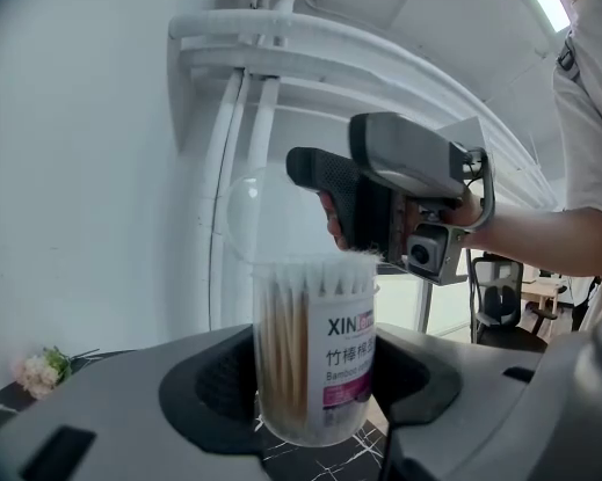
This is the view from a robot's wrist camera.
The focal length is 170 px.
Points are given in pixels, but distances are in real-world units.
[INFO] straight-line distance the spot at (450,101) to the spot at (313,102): 101 centimeters
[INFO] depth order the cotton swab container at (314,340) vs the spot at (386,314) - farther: the spot at (386,314)
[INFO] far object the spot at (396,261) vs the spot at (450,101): the spot at (450,101)
